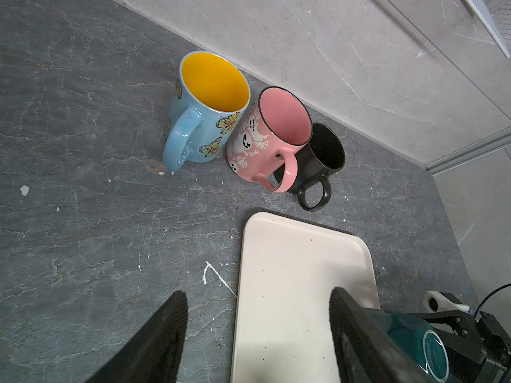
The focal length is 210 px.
**In the camera's view, which direction should the gripper travel to reach the handle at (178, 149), right or left? Answer in JSON.**
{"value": "left"}

**Which side of the pink mug at (271, 134), right or left in the camera view, faces away from the handle? Answer in JSON.**
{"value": "right"}

**If objects are stored in an array ordered by image column, with index 0 at the left, which gets index 0: the teal mug at (203, 80) or the black mug at (327, 148)? Answer in JSON.**
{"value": "the teal mug"}

**If I slice the image with a vertical cut through the gripper, which piece, right or left, would not contain the teal mug at (203, 80)? Answer in JSON.**
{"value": "right"}

